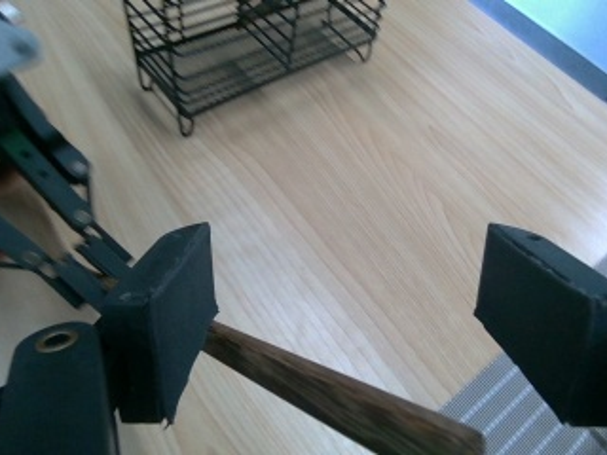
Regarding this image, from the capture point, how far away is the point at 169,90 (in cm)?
32.2

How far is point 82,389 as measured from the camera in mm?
55

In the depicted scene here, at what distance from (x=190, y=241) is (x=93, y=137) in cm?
27.7

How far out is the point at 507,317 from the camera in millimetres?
89

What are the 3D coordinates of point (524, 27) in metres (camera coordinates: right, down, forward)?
(0.895, -0.811, 1.641)

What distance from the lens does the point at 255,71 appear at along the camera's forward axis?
0.380 metres

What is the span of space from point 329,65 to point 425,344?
0.278m

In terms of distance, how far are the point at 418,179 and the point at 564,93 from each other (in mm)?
231

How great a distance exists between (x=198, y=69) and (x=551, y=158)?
0.332 metres

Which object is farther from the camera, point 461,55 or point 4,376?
point 461,55

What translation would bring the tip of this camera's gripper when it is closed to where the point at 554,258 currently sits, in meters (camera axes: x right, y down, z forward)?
(0.038, 0.000, -0.033)

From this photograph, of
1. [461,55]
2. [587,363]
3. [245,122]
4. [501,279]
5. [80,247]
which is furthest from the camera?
[461,55]

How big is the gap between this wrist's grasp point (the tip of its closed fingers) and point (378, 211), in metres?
0.209

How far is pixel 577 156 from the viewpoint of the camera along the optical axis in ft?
1.254

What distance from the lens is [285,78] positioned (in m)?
0.383

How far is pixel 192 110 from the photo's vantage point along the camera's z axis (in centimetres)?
32.9

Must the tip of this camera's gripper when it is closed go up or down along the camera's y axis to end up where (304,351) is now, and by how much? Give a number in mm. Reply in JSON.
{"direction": "down", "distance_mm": 69}

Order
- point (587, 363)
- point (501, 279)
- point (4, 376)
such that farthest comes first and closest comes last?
1. point (4, 376)
2. point (501, 279)
3. point (587, 363)

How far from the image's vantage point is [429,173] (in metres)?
0.343

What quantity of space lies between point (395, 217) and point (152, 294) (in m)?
0.265

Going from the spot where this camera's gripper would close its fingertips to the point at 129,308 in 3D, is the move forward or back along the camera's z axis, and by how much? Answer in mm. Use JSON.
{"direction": "back", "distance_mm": 46}

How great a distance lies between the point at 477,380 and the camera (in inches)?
10.07

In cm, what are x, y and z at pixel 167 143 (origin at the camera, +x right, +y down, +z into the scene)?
(-10.6, -6.6, 32.5)

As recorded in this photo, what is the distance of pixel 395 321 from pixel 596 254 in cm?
18.5

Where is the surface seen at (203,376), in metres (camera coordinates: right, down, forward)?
(-0.057, 0.085, 0.237)

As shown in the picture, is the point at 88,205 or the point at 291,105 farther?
the point at 291,105
